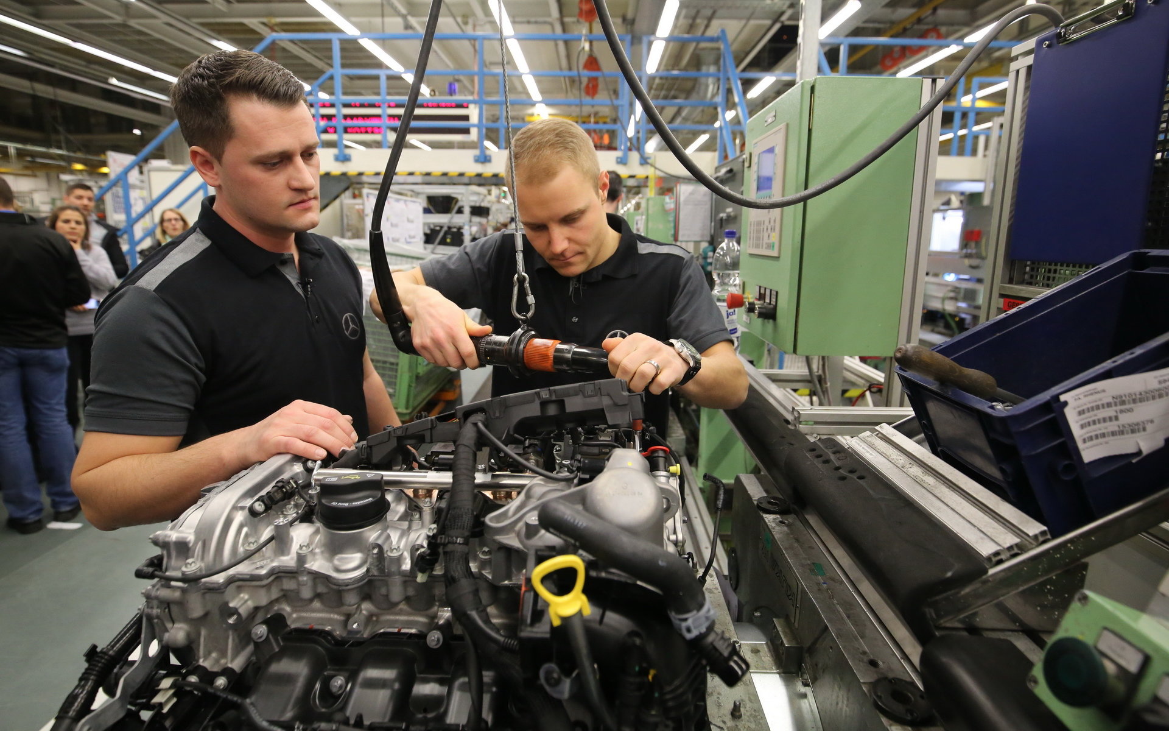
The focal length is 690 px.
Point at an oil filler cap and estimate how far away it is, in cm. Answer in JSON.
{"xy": [351, 502], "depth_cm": 87.0}
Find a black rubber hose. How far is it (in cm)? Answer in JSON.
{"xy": [462, 543], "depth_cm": 80.3}
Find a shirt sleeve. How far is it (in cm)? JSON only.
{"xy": [142, 367], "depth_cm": 114.0}
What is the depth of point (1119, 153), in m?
1.277
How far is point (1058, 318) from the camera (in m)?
1.054
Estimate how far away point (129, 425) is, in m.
1.124
